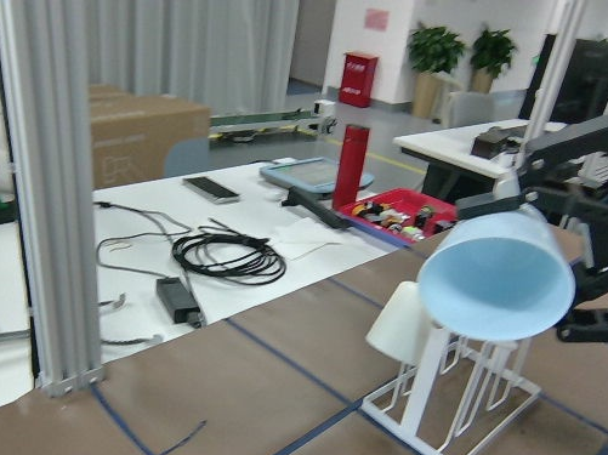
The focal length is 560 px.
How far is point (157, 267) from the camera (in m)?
1.079
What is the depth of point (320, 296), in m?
0.916
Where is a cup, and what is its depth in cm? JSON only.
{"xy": [496, 282], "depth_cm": 39.9}
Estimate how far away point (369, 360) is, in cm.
78.2
